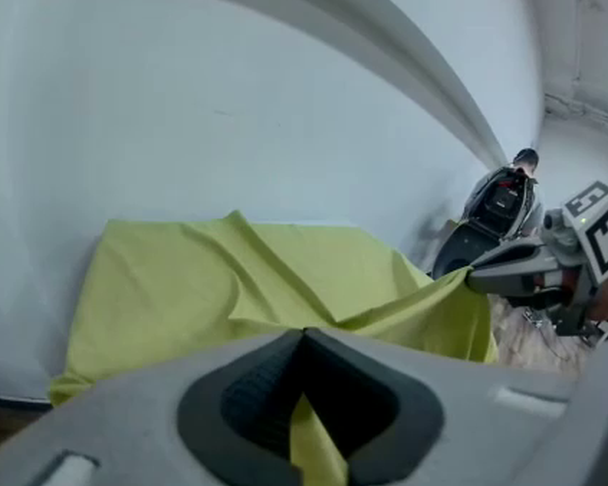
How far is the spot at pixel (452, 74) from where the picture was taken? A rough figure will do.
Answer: 25 inches
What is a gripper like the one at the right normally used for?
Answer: It is used for grasping and moving objects.
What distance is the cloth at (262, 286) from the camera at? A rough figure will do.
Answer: 16 inches
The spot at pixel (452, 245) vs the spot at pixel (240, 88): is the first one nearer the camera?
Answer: no
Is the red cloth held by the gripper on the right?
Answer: The gripper on the right is holding a cloth, but it is yellow-green, not red.
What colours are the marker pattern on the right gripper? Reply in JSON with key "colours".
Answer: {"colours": ["black", "white"]}
